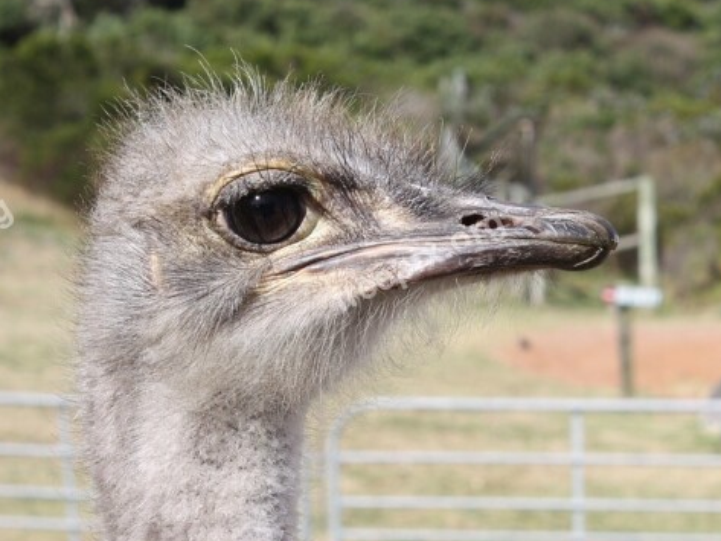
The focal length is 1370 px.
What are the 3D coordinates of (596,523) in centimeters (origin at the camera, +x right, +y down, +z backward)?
(130, 140, -749)

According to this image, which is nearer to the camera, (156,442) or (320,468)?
(156,442)

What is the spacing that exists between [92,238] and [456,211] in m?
0.47

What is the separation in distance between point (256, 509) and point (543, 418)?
957 centimetres

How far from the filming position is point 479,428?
398 inches

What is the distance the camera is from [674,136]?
99.2 feet

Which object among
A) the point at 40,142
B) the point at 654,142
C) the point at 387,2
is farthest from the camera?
the point at 387,2

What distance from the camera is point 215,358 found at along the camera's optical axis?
1552mm

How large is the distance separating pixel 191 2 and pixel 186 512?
37.1 meters

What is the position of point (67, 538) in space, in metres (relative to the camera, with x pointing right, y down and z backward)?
(-1.44, 1.33, -6.85)

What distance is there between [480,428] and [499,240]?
28.7 ft

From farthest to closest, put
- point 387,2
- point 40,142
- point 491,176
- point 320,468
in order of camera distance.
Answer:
point 387,2 → point 40,142 → point 320,468 → point 491,176

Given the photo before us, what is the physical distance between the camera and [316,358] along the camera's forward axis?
1.58 meters

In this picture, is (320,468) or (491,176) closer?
(491,176)

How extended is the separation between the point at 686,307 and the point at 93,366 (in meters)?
19.8

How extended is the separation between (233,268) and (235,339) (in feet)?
0.26

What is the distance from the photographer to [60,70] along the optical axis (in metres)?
24.0

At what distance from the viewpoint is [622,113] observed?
32.2 metres

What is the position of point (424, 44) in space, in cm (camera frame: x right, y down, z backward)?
(183, -642, -3926)

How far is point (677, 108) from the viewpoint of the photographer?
32942 millimetres

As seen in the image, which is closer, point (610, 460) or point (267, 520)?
point (267, 520)

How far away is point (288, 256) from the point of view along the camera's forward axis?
1554 mm

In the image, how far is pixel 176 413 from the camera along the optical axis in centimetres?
156
